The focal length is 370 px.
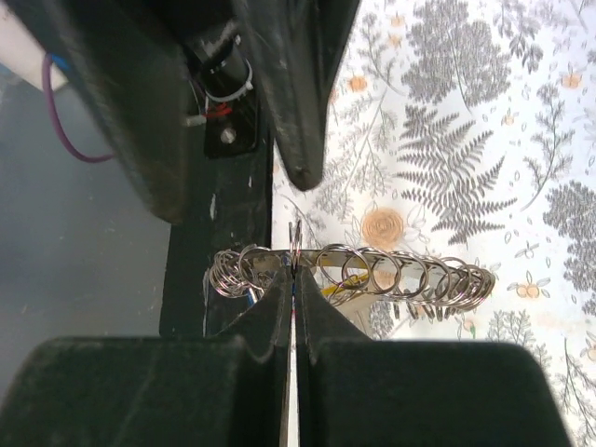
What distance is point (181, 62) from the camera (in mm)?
133

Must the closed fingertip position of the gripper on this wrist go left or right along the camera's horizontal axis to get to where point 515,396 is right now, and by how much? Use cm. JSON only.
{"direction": "right", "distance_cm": 2.0}

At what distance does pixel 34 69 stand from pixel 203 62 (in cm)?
34.6

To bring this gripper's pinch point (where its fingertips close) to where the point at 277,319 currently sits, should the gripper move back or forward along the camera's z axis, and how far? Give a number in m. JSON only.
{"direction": "back", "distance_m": 0.060}

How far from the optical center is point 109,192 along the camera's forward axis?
0.48 metres

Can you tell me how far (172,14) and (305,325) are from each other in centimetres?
11.9

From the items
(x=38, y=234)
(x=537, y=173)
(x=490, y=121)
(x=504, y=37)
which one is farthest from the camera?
(x=38, y=234)

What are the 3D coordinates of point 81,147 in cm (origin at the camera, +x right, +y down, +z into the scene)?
(-31.4, -11.6, 52.5)

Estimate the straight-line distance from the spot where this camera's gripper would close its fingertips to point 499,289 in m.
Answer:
0.23

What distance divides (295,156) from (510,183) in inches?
12.08

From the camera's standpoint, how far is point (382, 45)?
0.42 meters

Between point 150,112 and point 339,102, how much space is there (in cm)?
33.4

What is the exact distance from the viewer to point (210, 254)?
399 mm

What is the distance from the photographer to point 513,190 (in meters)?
0.33

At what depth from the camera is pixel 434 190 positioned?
0.35 metres

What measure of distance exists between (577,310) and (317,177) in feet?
0.97

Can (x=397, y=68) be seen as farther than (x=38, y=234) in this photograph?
No

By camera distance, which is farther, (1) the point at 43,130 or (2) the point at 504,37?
(1) the point at 43,130

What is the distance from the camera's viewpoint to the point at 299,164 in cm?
9.2

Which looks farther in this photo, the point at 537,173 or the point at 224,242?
the point at 224,242

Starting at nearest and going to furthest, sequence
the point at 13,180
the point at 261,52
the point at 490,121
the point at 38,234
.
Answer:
the point at 261,52 → the point at 490,121 → the point at 38,234 → the point at 13,180

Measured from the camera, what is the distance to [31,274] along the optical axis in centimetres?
47.6

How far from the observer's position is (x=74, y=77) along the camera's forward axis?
0.09 metres

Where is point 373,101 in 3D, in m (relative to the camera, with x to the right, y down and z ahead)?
(0.083, -0.137, 0.399)

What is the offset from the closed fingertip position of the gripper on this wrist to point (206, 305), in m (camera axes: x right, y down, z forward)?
(-0.094, 0.062, 0.231)

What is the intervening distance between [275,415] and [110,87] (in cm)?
9.0

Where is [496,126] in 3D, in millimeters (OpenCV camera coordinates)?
(191, -98, 350)
